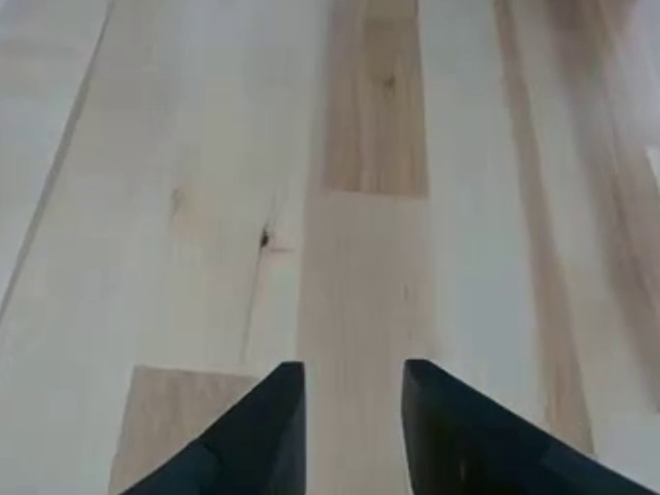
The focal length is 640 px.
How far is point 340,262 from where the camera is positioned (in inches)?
8.23

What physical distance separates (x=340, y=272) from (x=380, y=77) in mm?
96

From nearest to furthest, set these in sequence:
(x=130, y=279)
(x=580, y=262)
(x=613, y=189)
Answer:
1. (x=130, y=279)
2. (x=580, y=262)
3. (x=613, y=189)

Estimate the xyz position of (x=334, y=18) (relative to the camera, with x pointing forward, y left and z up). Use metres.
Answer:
(0.282, -0.002, 0.099)

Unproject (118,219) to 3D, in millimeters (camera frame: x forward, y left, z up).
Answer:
(210, 70, 9)

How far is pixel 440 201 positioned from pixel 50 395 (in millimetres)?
142

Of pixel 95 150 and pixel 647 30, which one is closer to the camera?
pixel 95 150

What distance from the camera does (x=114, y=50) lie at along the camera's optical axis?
257 mm

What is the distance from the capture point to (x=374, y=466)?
0.563 ft

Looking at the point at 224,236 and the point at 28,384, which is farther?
the point at 224,236

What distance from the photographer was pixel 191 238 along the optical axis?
20.8 centimetres

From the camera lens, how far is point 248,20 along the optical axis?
276mm

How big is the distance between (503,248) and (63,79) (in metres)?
0.177

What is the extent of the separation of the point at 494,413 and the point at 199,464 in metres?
0.039

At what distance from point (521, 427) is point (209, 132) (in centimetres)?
18.3

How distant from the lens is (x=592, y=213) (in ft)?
0.764

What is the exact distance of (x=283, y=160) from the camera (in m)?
0.232

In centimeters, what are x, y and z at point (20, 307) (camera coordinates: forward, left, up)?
(18.7, 9.4, -1.8)

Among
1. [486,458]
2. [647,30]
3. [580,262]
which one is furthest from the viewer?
[647,30]

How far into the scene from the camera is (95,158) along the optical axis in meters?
0.224

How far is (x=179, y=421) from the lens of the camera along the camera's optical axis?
17.3 cm

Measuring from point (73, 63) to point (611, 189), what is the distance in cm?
21.2

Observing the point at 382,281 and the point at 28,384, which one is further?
the point at 382,281
